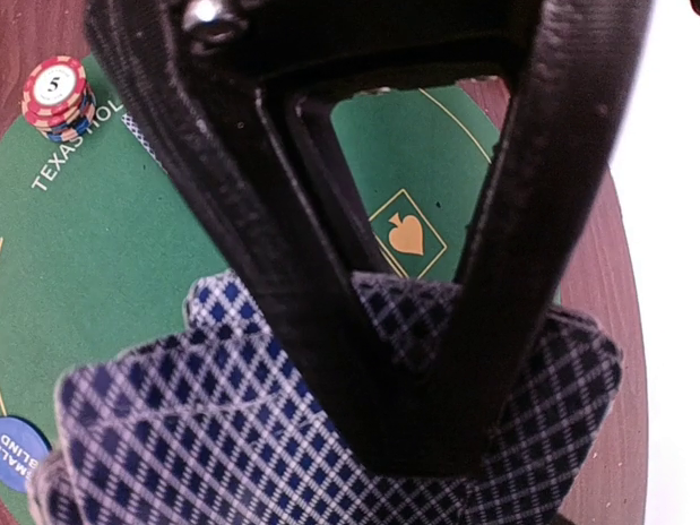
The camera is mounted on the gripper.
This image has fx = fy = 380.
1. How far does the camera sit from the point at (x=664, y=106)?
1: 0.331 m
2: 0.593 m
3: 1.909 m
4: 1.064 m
1: 0.331 m
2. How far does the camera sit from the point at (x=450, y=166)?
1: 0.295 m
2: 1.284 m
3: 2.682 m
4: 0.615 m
1: 0.295 m
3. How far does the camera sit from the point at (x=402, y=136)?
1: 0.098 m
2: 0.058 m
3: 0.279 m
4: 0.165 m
3: 0.279 m
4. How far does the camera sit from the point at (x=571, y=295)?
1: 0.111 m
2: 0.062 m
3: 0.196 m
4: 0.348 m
4: 0.348 m
